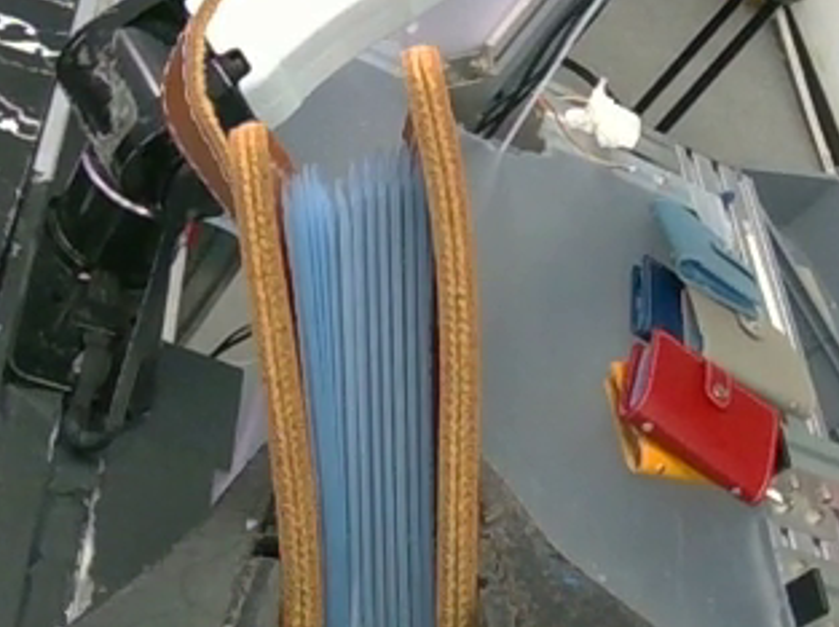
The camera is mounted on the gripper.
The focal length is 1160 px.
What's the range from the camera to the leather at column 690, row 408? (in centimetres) 73.6 centimetres.
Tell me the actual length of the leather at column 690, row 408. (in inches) 4.6 inches.
